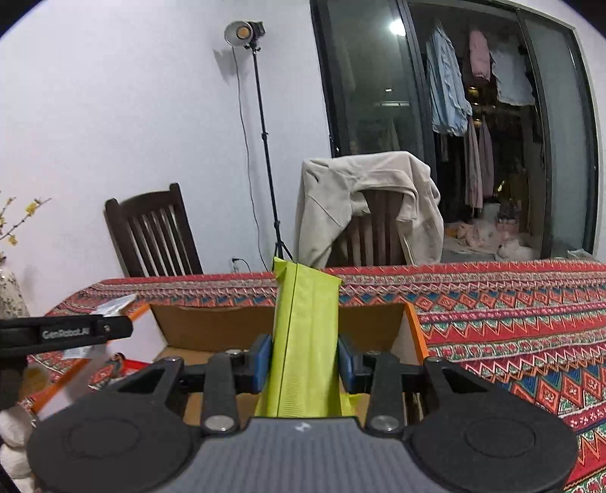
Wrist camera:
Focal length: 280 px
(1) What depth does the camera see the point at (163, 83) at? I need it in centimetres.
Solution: About 91.1 centimetres.
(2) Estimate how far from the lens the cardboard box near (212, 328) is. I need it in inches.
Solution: About 12.8 inches.
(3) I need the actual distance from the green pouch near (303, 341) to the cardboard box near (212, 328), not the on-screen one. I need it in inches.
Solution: About 9.2 inches.
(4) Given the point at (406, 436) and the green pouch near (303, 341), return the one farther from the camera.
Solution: The green pouch near (303, 341).
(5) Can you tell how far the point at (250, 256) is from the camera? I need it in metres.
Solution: About 1.717 metres.
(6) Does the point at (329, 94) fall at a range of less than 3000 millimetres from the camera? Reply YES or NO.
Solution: YES.
